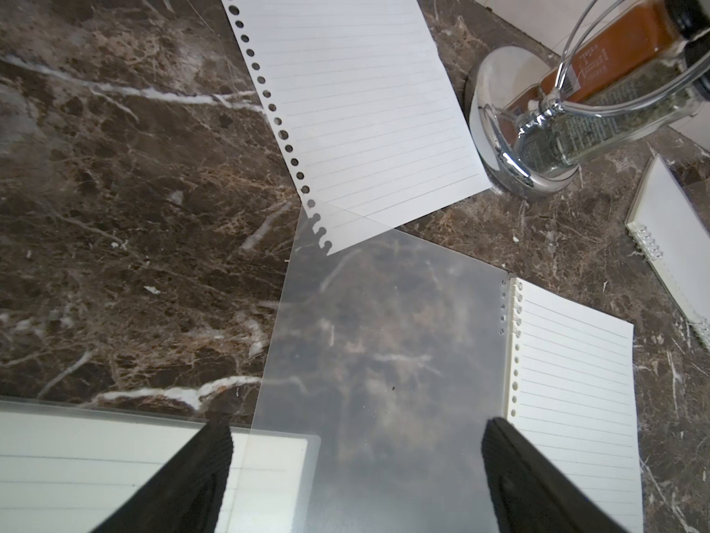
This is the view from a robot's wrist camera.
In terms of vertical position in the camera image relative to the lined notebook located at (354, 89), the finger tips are further down.
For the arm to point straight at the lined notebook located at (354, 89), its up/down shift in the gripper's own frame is 98mm up.
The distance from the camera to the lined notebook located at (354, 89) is 232mm.
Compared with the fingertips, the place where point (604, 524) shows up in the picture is lower.
